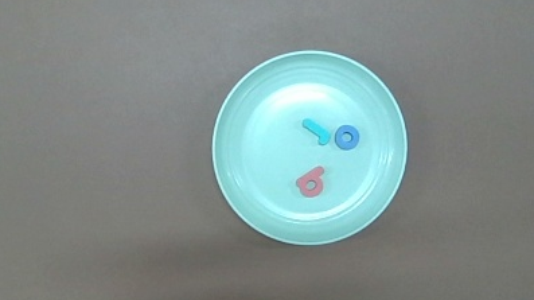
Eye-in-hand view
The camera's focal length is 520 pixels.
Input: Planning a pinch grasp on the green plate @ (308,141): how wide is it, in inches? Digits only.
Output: 7.7
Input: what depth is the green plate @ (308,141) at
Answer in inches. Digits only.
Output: 21.4
